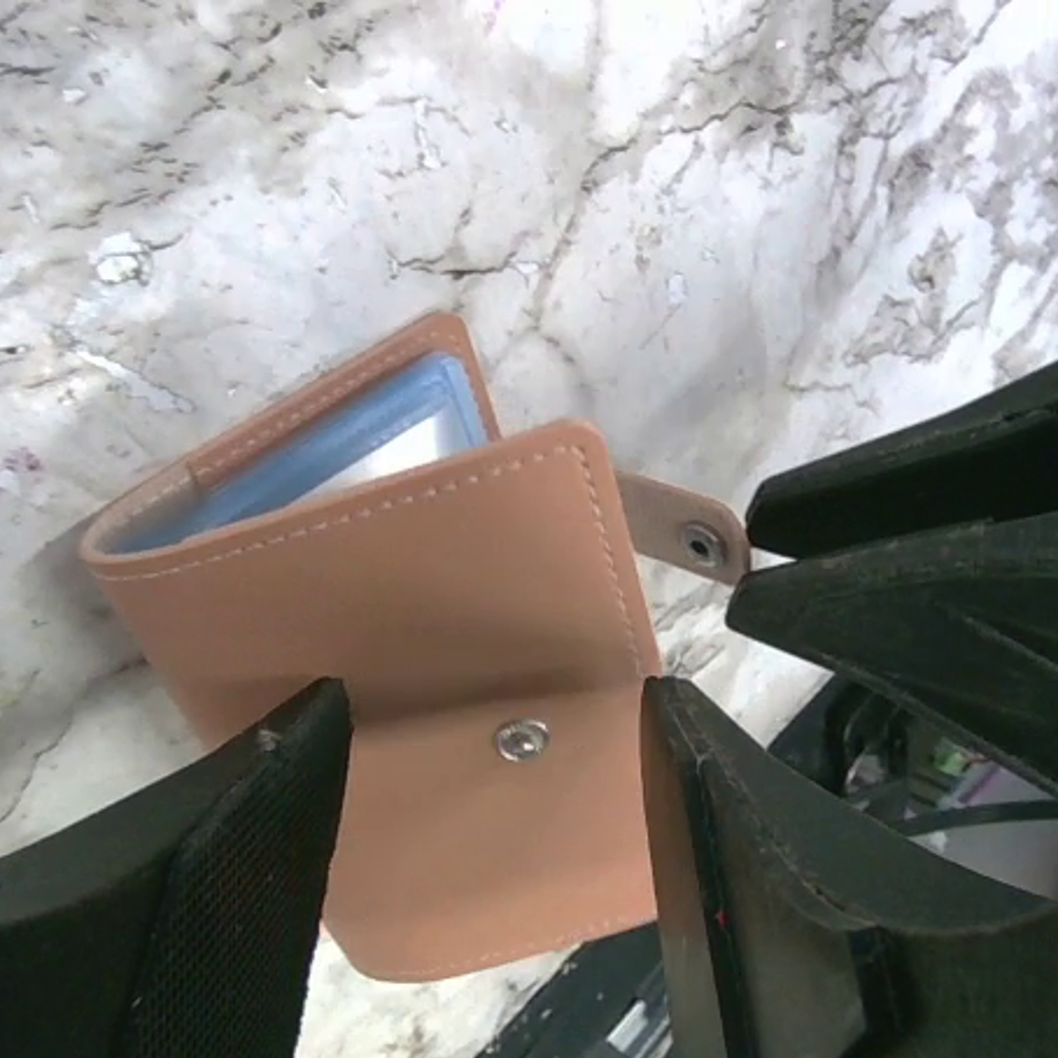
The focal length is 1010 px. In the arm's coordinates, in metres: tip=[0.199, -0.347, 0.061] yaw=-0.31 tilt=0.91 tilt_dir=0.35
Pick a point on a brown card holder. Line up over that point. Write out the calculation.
Brown card holder: pixel (434, 583)
Where the gripper would land: (474, 688)
Gap right in the picture ≈ -0.006 m
Gap up in the picture ≈ 0.018 m
Picture right, in the arm's axes = (cos(yaw), sin(yaw)) = (cos(-0.31), sin(-0.31)) = (0.952, -0.305)
Picture up, in the arm's axes = (-sin(yaw), cos(yaw)) = (0.305, 0.952)
Move = gap right * picture right + gap up * picture up = -0.006 * (0.952, -0.305) + 0.018 * (0.305, 0.952) = (0.000, 0.019) m
Target = tip + move = (0.199, -0.347) + (0.000, 0.019) = (0.199, -0.328) m
Length of the move = sqrt(0.000^2 + 0.019^2) = 0.019 m
Lined up before the move (within 0.02 m)? 0.019 < 0.02, so yes
